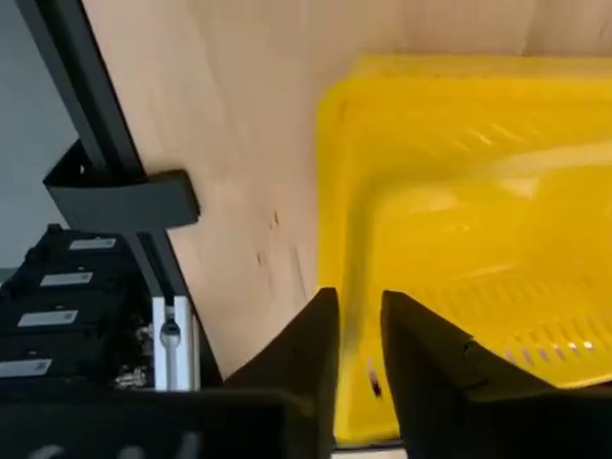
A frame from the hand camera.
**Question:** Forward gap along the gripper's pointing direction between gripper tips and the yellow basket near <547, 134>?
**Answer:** 10 mm

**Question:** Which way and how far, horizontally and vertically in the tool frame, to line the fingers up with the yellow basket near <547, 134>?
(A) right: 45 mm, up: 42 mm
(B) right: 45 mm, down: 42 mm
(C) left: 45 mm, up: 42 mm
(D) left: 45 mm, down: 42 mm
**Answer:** A

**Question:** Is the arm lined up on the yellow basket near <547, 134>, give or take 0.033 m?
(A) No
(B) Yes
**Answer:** A

